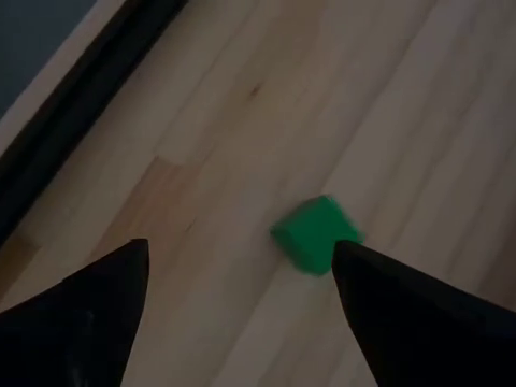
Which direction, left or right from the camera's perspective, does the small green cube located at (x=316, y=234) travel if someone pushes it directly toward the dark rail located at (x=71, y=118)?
left
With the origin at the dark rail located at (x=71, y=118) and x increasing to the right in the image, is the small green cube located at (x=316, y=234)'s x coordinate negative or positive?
positive
